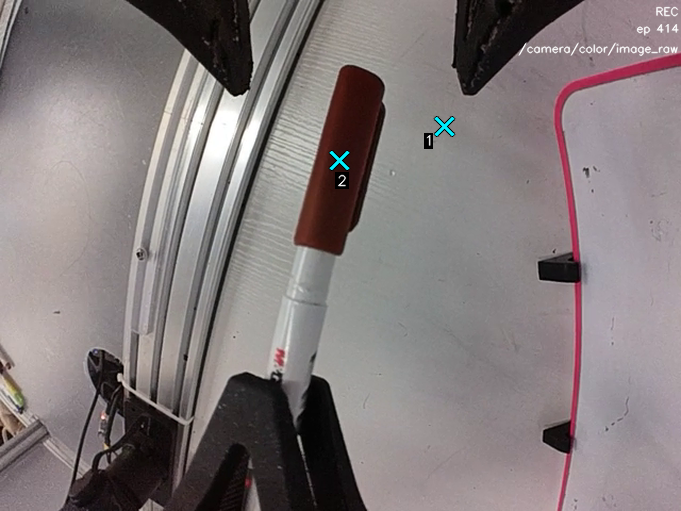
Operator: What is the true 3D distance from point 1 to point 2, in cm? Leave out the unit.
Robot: 17.9
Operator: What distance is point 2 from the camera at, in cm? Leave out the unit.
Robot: 7.2
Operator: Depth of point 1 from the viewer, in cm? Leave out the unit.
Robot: 22.4
